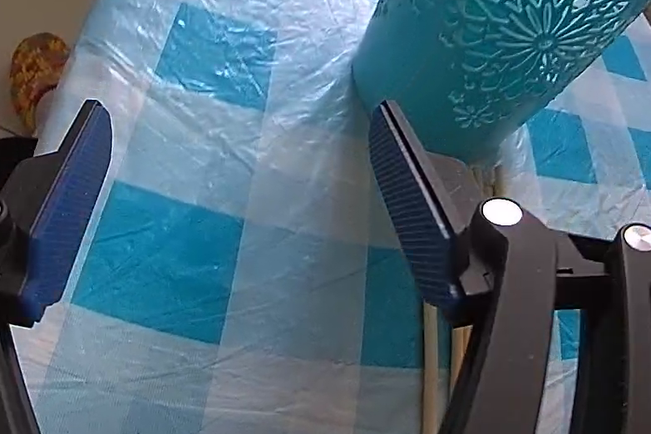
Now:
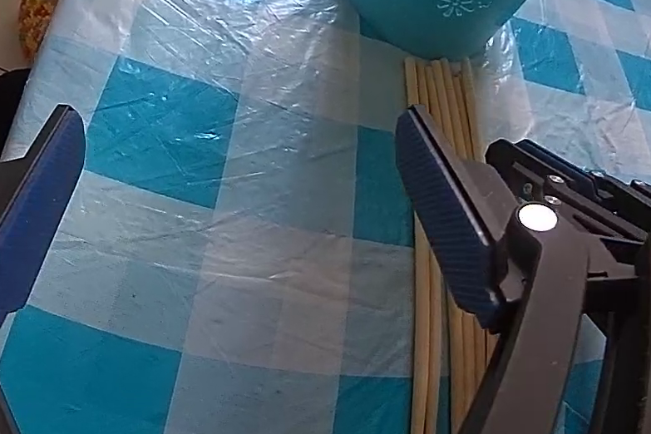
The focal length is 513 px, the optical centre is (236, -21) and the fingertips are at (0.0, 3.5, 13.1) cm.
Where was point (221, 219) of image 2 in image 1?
[226, 355]
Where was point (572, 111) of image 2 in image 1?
[584, 204]
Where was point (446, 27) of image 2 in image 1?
[462, 135]
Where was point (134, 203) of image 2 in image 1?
[136, 341]
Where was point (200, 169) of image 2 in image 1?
[204, 303]
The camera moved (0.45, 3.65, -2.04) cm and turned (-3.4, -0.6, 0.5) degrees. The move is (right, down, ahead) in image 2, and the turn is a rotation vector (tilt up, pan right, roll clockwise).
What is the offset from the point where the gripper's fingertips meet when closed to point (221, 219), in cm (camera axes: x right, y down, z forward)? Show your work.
Match in image 1: (226, 355)
Lens distortion: too large to triangulate
Estimated depth ~ 17.5 cm
Right of the camera ~ -0.6 cm
Down from the camera ~ 8.9 cm
Offset = (right, down, depth) - fingertips = (-0.6, 8.9, 17.5) - (0.0, 3.5, 13.1) = (-0.6, 5.4, 4.4) cm
Between the fingers? no
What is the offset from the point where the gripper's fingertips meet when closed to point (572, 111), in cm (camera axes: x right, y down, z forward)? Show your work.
Match in image 1: (584, 204)
Lens distortion: too large to triangulate
Estimated depth ~ 25.5 cm
Right of the camera ~ 20.4 cm
Down from the camera ~ 8.0 cm
Offset = (right, down, depth) - fingertips = (20.4, 8.0, 25.5) - (0.0, 3.5, 13.1) = (20.4, 4.5, 12.4) cm
Between the fingers? no
